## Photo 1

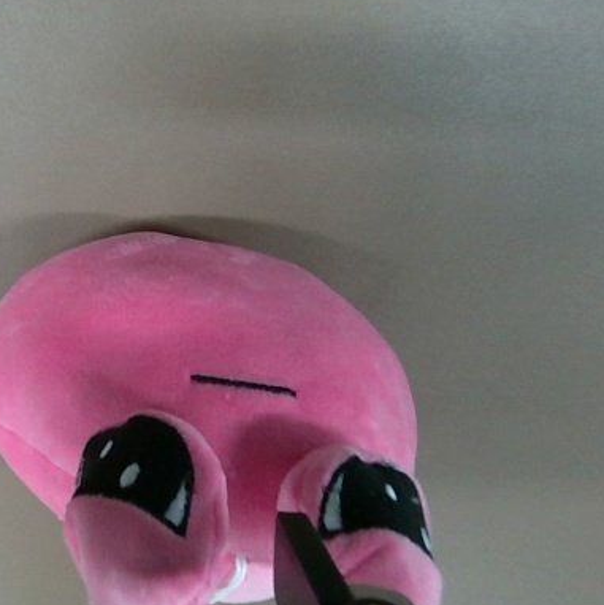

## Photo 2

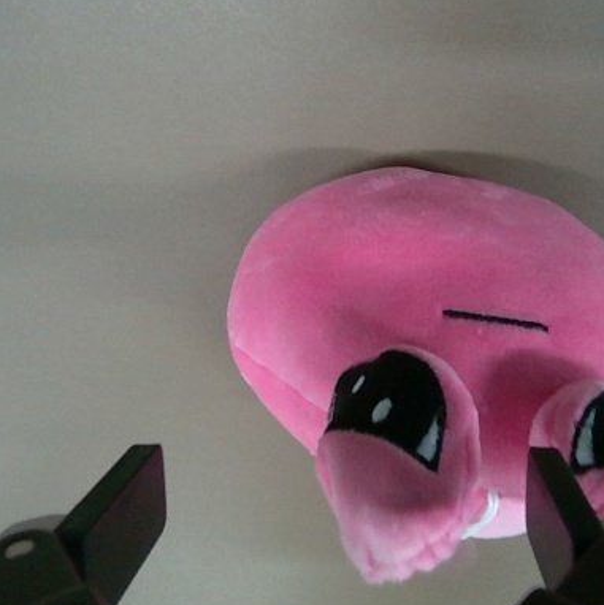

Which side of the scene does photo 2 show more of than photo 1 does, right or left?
Left.
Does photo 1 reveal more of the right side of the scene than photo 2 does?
Yes.
